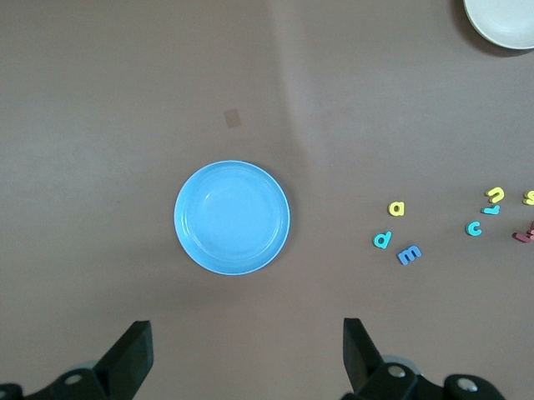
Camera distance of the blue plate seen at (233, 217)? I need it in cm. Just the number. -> 57.2
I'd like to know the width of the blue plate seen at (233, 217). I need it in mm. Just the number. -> 200
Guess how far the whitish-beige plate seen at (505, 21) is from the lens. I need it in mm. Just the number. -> 529
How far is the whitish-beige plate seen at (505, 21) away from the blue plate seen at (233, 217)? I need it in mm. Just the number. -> 557
